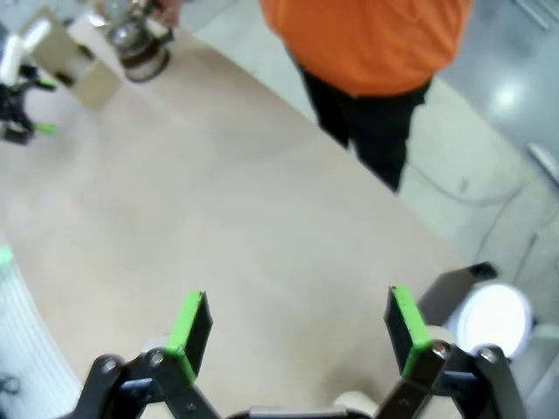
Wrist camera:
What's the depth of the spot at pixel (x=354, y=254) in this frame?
The spot at pixel (x=354, y=254) sits about 44.5 centimetres away.
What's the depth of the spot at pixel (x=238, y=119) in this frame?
The spot at pixel (x=238, y=119) sits about 51.3 centimetres away.
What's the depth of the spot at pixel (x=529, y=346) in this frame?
The spot at pixel (x=529, y=346) sits about 112.7 centimetres away.
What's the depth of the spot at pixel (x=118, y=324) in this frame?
The spot at pixel (x=118, y=324) sits about 44.3 centimetres away.
